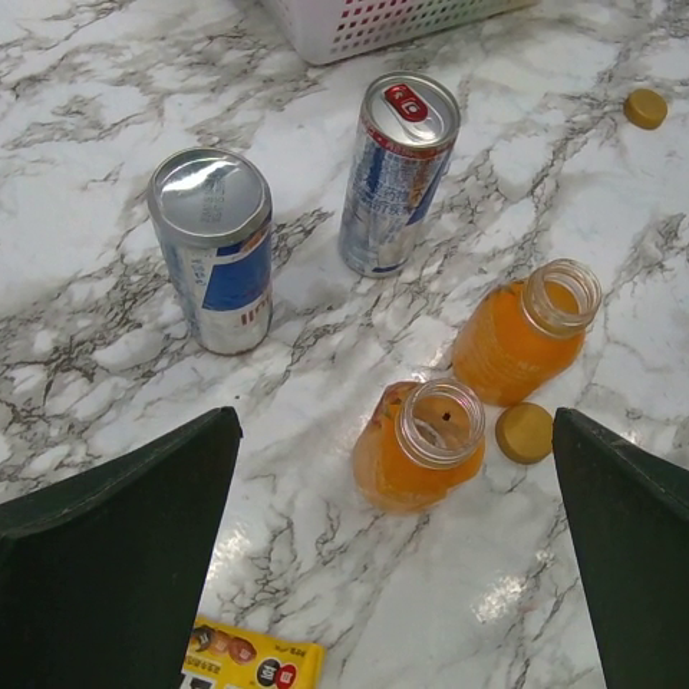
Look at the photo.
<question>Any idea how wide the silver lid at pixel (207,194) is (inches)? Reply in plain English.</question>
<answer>The estimated width of the silver lid at pixel (207,194) is 2.0 inches.</answer>
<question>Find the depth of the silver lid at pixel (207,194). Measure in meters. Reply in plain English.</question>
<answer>Measured from the camera, the silver lid at pixel (207,194) is 0.241 meters away.</answer>
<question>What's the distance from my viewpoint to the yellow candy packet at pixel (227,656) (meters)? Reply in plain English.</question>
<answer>From the lens, the yellow candy packet at pixel (227,656) is about 0.278 meters away.</answer>
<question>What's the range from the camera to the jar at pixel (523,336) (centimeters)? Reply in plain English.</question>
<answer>Measured from the camera, the jar at pixel (523,336) is 30.4 centimeters away.</answer>
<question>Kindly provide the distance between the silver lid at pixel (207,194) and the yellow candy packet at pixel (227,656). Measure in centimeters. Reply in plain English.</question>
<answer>The distance from the silver lid at pixel (207,194) to the yellow candy packet at pixel (227,656) is 22.3 centimeters.</answer>
